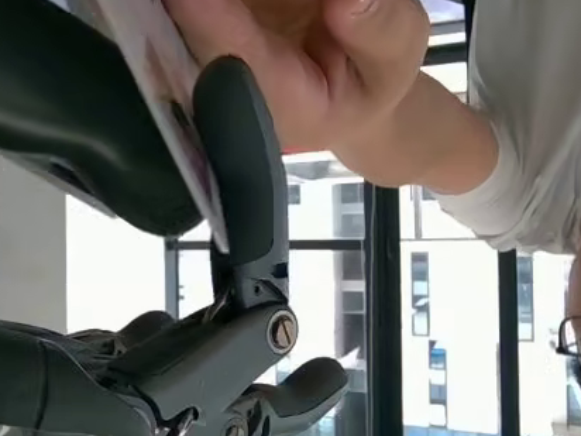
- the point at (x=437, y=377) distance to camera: 3.4 meters
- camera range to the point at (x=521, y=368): 3.3 meters
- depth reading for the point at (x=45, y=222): 2.8 meters
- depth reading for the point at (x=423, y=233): 3.4 meters
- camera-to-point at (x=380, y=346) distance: 3.4 meters
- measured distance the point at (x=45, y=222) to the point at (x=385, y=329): 1.9 meters
